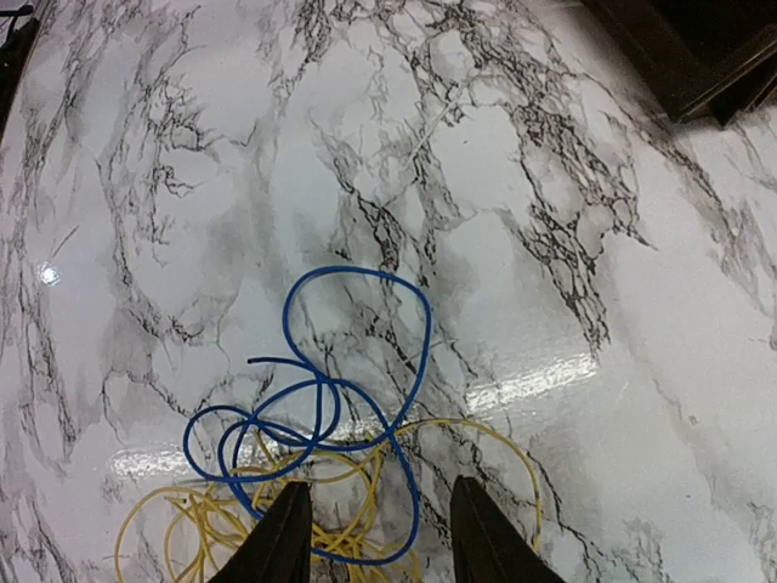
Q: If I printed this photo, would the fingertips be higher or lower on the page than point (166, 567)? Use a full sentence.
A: The fingertips are higher in the photo.
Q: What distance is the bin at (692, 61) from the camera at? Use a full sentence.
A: Relative to the camera, the bin at (692, 61) sits at a depth of 5.0 inches.
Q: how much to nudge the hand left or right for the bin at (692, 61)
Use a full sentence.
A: Compared with the fingertips, the bin at (692, 61) sits off to the side by 5.4 inches right.
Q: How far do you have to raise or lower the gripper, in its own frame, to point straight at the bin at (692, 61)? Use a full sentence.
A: The gripper's vertical error to the bin at (692, 61), expressed in its own frame, is 4.7 inches up.
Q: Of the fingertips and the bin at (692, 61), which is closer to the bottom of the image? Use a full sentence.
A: The fingertips are closer to the bottom edge than the bin at (692, 61).
